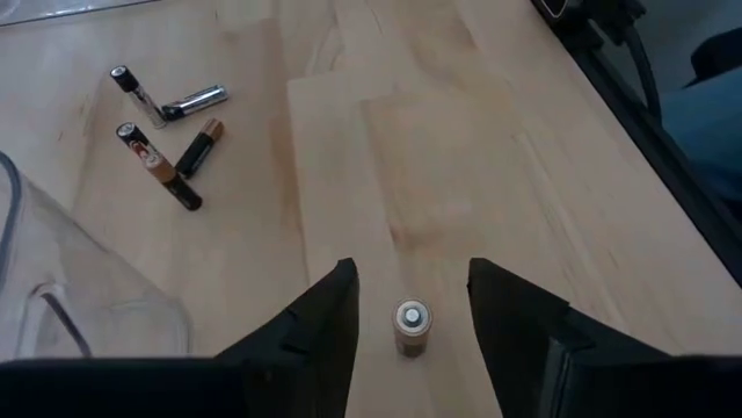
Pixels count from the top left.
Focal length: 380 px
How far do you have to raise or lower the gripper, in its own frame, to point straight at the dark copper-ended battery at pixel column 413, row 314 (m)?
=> Just 0.022 metres down.
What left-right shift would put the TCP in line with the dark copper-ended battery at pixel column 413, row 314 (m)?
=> Best guess: 0.004 metres to the right.
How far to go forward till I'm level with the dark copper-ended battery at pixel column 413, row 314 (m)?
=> That'd be 0.014 metres.
